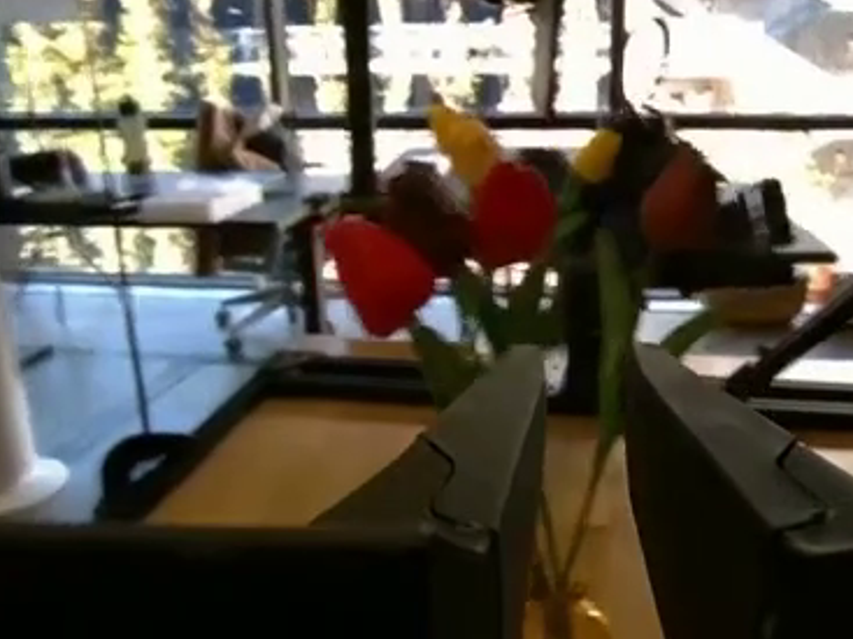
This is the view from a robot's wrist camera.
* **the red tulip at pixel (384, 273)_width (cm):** 2.8
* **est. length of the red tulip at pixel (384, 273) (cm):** 4.3
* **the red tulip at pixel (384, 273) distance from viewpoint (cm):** 26.7
